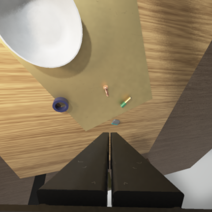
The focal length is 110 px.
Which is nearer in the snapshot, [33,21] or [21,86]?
[33,21]

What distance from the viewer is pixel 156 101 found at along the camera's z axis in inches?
18.10

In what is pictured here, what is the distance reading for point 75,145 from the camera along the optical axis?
1.657 ft

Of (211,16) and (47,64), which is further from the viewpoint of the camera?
(211,16)

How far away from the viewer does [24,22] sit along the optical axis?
0.23m

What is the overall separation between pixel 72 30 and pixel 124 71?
0.18 metres

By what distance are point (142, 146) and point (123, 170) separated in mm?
705

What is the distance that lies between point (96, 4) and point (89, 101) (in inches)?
9.99

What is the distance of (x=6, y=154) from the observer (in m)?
0.44

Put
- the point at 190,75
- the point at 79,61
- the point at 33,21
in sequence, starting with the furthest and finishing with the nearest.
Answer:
the point at 190,75, the point at 79,61, the point at 33,21

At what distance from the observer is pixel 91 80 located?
13.25 inches

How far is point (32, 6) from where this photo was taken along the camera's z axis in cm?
21.5

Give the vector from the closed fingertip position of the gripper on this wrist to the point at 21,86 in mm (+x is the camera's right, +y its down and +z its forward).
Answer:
(-236, -83, 204)

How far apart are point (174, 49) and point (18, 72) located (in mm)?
456

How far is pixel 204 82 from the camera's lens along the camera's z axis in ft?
5.65

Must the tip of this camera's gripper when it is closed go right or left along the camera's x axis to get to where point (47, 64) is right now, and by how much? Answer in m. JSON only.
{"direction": "left", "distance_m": 0.139}

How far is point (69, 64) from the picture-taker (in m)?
0.29

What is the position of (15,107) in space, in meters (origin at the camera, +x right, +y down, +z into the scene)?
(-0.273, 0.004, 0.333)

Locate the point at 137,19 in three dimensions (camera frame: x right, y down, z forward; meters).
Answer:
(0.082, -0.218, 0.269)

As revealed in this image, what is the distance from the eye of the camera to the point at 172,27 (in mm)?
300

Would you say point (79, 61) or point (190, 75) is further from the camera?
point (190, 75)

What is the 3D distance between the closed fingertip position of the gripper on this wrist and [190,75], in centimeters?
48.5

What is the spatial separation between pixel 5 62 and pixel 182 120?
2768mm

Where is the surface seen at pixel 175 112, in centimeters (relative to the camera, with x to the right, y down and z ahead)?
(133.4, 13.3, 202.9)

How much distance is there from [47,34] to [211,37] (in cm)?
49.4

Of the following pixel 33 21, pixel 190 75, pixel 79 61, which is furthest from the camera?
pixel 190 75
